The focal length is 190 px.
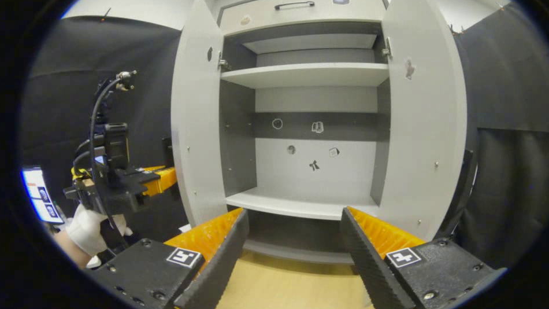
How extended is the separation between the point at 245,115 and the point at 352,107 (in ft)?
1.30

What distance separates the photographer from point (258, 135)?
75.6cm

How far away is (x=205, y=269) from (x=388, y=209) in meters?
0.42

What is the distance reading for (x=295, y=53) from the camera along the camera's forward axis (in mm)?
607

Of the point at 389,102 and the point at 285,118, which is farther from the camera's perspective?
the point at 285,118

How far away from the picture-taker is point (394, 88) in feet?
1.04

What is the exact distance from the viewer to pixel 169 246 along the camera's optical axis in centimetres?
8.2

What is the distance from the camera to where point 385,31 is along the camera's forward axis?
0.29 meters

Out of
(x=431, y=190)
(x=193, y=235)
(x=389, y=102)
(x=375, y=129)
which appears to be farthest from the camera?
(x=375, y=129)

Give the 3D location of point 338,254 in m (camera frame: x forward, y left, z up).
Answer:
(0.557, -0.221, -0.421)

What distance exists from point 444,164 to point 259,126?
0.67 metres

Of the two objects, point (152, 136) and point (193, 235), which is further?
point (152, 136)

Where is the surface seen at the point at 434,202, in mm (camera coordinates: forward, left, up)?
(163, -202, -77)

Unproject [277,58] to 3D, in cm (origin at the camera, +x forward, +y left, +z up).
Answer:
(63.5, -0.2, 42.5)

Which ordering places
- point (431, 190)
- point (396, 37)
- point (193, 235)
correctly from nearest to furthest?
point (193, 235) < point (431, 190) < point (396, 37)

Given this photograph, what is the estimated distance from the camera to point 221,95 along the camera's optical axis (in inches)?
20.46

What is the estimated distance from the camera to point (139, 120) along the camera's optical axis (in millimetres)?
651

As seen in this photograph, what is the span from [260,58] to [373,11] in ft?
1.59

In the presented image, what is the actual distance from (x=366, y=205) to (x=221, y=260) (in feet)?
1.91

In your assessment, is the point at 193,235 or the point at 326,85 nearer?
the point at 193,235

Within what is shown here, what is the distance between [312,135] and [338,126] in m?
0.11

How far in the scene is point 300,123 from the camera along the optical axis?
68.6 centimetres

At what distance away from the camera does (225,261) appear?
0.10 metres
